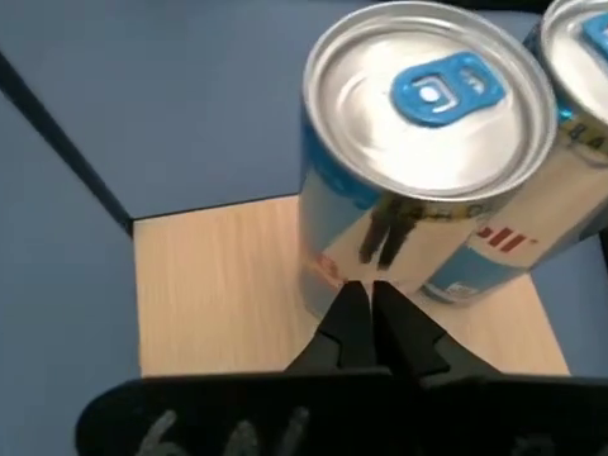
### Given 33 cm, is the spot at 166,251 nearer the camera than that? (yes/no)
Yes.

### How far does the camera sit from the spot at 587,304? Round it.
24 cm.

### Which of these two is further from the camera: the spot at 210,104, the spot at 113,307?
The spot at 210,104.

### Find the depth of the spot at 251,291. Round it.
20 cm.

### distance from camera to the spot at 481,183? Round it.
7 cm.

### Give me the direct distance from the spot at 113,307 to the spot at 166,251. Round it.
6 cm.

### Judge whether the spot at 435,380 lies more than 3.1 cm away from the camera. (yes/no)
Yes.

